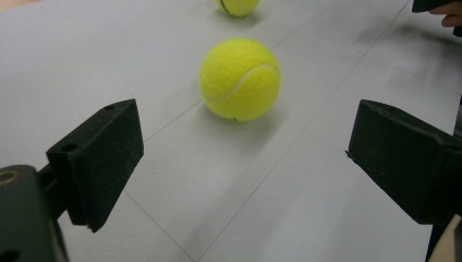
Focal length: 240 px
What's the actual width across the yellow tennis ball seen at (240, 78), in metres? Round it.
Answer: 0.06
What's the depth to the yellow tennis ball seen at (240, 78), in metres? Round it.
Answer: 0.16
